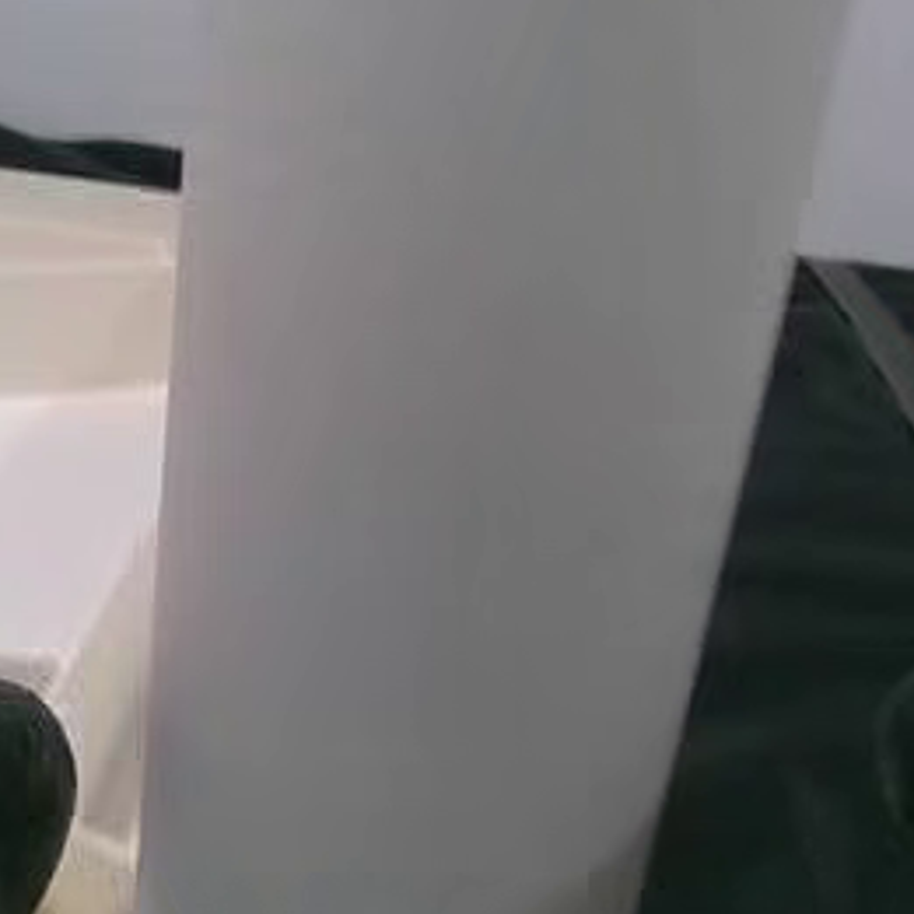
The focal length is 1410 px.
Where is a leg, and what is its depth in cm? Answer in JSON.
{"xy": [453, 457], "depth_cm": 7.4}
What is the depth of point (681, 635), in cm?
8.9
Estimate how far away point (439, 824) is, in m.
0.083
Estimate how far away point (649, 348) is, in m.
0.077
